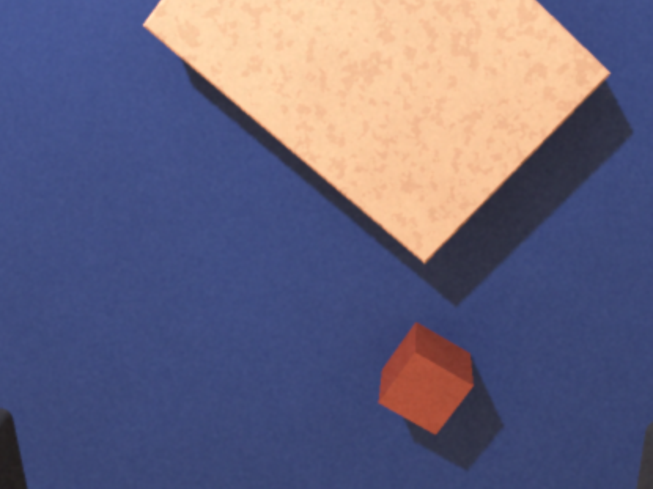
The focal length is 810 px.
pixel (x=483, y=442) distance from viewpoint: 0.291 m.
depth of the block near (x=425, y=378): 0.259 m.
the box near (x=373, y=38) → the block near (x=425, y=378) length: 0.107 m.
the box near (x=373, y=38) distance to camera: 0.226 m.
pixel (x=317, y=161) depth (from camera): 0.240 m.
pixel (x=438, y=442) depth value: 0.293 m.
